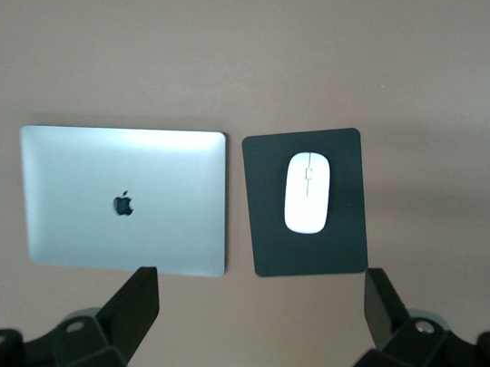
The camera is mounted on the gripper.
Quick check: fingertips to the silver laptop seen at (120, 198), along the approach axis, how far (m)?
0.341 m more.
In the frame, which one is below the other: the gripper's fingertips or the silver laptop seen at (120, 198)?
The gripper's fingertips appear below the silver laptop seen at (120, 198) in the frame.
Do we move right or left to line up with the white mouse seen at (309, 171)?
That's right.
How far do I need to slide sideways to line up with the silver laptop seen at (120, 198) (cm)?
Probably 22.6 cm to the left.
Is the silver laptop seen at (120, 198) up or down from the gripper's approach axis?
Move the gripper down.
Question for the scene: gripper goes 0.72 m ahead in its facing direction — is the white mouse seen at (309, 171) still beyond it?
No.
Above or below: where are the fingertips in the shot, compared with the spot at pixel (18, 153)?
In the shot, the fingertips are below the spot at pixel (18, 153).
